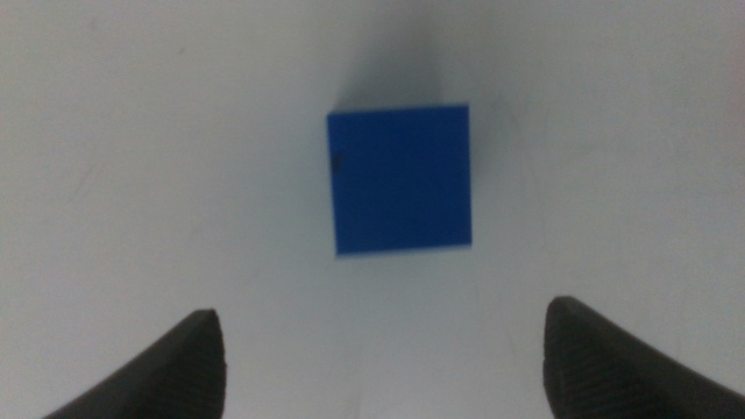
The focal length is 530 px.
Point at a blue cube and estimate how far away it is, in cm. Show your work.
Pixel: (399, 147)
Edge pixels: (397, 110), (406, 248)
Apparent size = √((406 − 397)² + (248 − 110)²) = 138 px
Physical size ≈ 4.8 cm
Distance = focal length × physical size ÷ apparent size = 530 × 4.8 ÷ 138 = 18.4 cm
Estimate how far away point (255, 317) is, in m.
0.241
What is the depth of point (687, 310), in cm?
25.2
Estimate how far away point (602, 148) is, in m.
0.235
